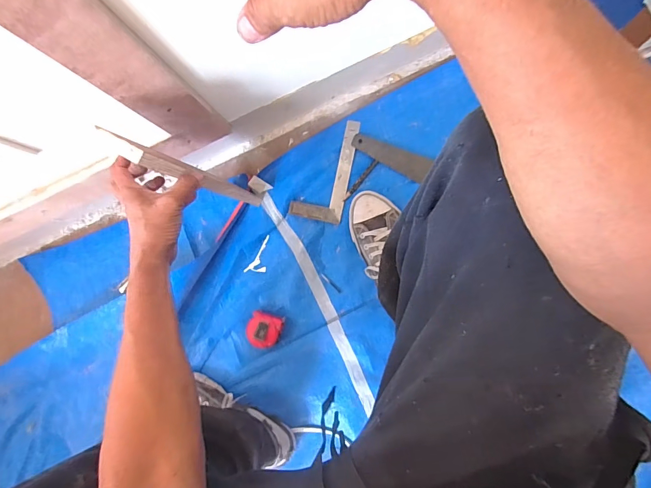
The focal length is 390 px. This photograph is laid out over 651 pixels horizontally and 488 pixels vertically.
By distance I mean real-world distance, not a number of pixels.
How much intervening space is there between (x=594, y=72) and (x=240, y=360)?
713mm

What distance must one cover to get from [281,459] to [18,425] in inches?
22.39

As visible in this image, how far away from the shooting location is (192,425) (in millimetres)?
390

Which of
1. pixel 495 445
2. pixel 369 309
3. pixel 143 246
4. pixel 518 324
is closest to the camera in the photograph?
pixel 518 324

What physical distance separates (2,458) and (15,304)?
317 millimetres

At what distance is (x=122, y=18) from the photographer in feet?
1.273

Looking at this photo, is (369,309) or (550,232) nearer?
(550,232)

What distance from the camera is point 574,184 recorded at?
18.0 centimetres

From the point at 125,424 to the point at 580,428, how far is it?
395 millimetres

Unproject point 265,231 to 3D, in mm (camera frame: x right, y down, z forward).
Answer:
(-118, -25, 752)

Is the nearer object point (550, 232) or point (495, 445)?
point (550, 232)

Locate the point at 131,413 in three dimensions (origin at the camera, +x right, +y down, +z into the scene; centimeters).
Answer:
(-18.1, 15.8, 36.0)

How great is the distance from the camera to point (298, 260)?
28.92 inches

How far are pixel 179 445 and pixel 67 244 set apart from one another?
638 millimetres

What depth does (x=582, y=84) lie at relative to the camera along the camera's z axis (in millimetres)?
165

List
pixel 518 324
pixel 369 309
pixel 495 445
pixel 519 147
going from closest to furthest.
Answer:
pixel 519 147
pixel 518 324
pixel 495 445
pixel 369 309

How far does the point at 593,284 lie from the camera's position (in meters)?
0.209

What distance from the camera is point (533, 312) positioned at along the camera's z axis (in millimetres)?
264

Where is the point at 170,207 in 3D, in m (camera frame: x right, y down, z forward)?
(-0.194, -0.045, 0.483)

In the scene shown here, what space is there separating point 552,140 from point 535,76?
3.0cm

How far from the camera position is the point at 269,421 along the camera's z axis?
687mm

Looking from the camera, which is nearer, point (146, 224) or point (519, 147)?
point (519, 147)

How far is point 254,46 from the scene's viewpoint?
0.598m
